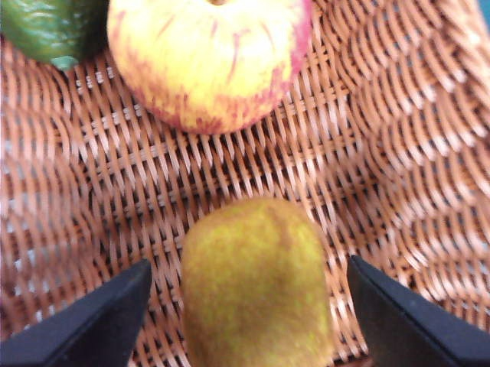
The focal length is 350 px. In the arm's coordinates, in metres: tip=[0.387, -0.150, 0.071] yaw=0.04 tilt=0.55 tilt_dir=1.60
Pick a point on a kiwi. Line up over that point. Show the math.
Kiwi: pixel (257, 287)
Going straight down, the gripper lands at: (253, 267)
Gap right in the image ≈ 0.001 m
Gap up in the image ≈ -0.005 m
Image right, in the arm's axes = (cos(yaw), sin(yaw)) = (cos(0.04), sin(0.04)) = (0.999, 0.040)
Image up, in the arm's axes = (-sin(yaw), cos(yaw)) = (-0.040, 0.999)
Move = gap right × image right + gap up × image up = 0.001 × (0.999, 0.040) + (-0.005) × (-0.040, 0.999) = (0.001, -0.005) m
New position = tip + move = (0.387, -0.150) + (0.001, -0.005) = (0.388, -0.155) m
Distance to move = √(0.001² + (-0.005)²) = 0.005 m
Lined up to begin with (within 0.02 m)? 0.005 < 0.02, so yes
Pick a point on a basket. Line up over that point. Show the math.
Basket: pixel (383, 152)
Going straight down, the gripper lands at: (253, 267)
Gap right in the image ≈ 0.060 m
Gap up in the image ≈ 0.050 m
Image right, in the arm's axes = (cos(yaw), sin(yaw)) = (cos(0.04), sin(0.04)) = (0.999, 0.040)
Image up, in the arm's axes = (-sin(yaw), cos(yaw)) = (-0.040, 0.999)
Move = gap right × image right + gap up × image up = 0.060 × (0.999, 0.040) + 0.050 × (-0.040, 0.999) = (0.058, 0.052) m
New position = tip + move = (0.387, -0.150) + (0.058, 0.052) = (0.445, -0.098) m
Distance to move = √(0.058² + 0.052²) = 0.078 m
Lined up to begin with (within 0.02 m)? 0.078 ≥ 0.02, so no
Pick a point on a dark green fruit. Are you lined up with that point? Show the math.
Dark green fruit: pixel (49, 31)
Going straight down, the gripper lands at: (253, 267)
Gap right in the image ≈ -0.076 m
Gap up in the image ≈ 0.087 m
Image right, in the arm's axes = (cos(yaw), sin(yaw)) = (cos(0.04), sin(0.04)) = (0.999, 0.040)
Image up, in the arm's axes = (-sin(yaw), cos(yaw)) = (-0.040, 0.999)
Move = gap right × image right + gap up × image up = -0.076 × (0.999, 0.040) + 0.087 × (-0.040, 0.999) = (-0.079, 0.084) m
New position = tip + move = (0.387, -0.150) + (-0.079, 0.084) = (0.308, -0.066) m
Distance to move = √((-0.079)² + 0.084²) = 0.115 m
Lined up (within 0.02 m)? 0.115 ≥ 0.02, so no
